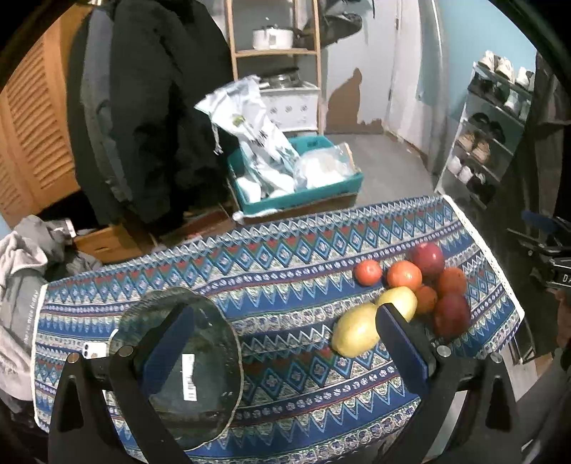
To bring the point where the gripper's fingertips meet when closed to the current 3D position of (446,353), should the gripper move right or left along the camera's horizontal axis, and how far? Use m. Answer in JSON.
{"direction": "right", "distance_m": 0.064}

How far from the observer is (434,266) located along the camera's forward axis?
0.315 m

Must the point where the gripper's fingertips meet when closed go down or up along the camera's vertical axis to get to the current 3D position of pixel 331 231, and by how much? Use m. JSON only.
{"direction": "up", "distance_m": 0.053}

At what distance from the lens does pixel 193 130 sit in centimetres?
49.3

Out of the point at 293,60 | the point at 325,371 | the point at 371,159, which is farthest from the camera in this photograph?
the point at 371,159

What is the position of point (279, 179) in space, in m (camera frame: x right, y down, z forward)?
(-0.012, -0.166, 0.576)

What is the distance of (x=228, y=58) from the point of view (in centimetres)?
51.1

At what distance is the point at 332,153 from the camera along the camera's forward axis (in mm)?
551

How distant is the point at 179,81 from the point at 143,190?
29.1 cm

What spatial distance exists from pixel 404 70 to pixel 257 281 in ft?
6.182

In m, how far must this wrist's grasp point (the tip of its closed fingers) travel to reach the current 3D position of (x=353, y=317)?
0.169

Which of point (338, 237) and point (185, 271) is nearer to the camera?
point (185, 271)

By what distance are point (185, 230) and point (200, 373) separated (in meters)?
0.609

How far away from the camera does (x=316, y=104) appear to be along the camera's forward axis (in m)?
0.651

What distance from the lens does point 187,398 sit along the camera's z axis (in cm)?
22.9

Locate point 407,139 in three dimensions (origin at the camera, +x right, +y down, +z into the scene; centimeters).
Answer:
(103.3, -85.2, 148.9)

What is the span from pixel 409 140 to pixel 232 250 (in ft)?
5.872

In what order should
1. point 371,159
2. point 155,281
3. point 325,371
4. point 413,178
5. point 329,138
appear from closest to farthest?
point 325,371 → point 155,281 → point 413,178 → point 371,159 → point 329,138

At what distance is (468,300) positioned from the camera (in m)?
0.310

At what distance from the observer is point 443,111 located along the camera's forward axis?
96.4 cm

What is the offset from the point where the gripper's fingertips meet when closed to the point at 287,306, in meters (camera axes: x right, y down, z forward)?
(0.005, 0.066, 0.196)

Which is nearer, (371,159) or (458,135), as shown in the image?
(458,135)

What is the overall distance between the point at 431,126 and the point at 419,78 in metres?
0.442

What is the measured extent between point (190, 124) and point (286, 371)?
23.02 inches

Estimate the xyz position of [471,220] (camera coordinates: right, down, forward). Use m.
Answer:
(1.018, -0.109, 0.859)

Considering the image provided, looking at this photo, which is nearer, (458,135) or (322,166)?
(322,166)

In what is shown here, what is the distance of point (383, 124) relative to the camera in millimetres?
1596
